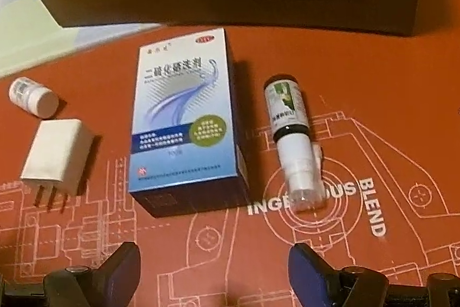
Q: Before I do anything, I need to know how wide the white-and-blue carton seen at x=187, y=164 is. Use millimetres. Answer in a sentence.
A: The real-world width of the white-and-blue carton seen at x=187, y=164 is close to 67 millimetres.
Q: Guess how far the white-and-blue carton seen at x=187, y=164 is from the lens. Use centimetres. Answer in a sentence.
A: Seen from the camera, the white-and-blue carton seen at x=187, y=164 lies at a depth of 22.8 centimetres.
